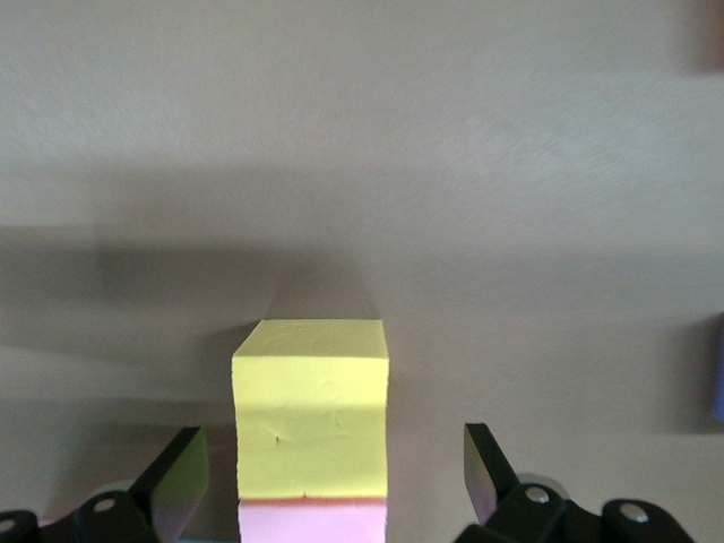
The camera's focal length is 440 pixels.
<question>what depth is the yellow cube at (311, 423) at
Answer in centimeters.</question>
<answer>17.0 centimeters</answer>
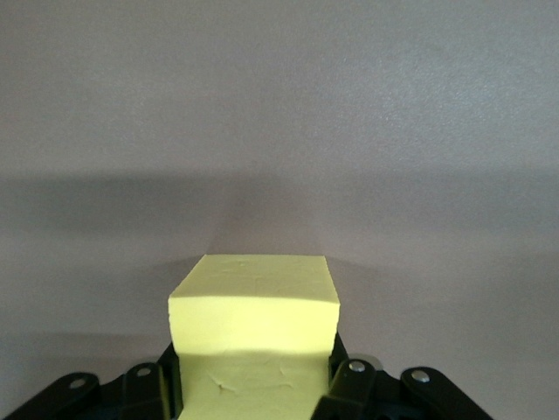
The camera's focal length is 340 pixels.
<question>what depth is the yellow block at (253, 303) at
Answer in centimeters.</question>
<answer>11.7 centimeters</answer>
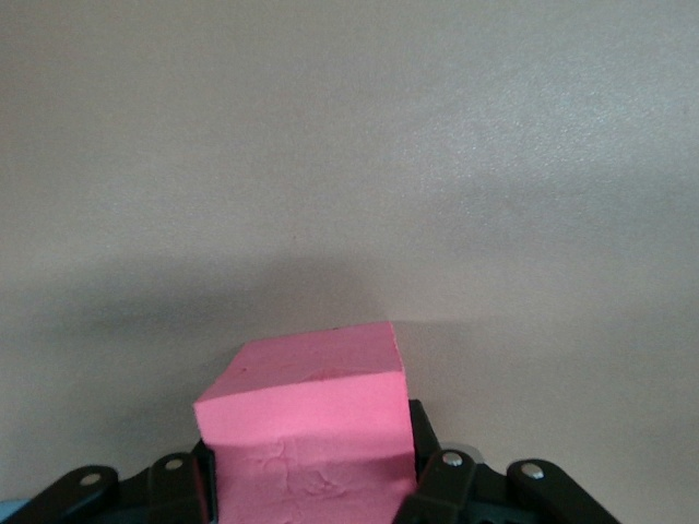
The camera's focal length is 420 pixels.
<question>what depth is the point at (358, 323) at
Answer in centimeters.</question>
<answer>17.0 centimeters</answer>
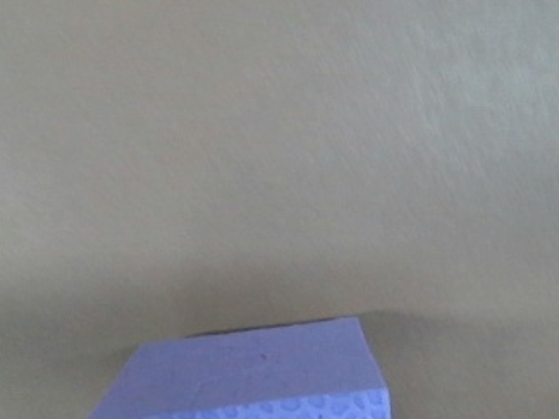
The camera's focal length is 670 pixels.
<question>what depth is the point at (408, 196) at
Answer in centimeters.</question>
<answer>19.4 centimeters</answer>
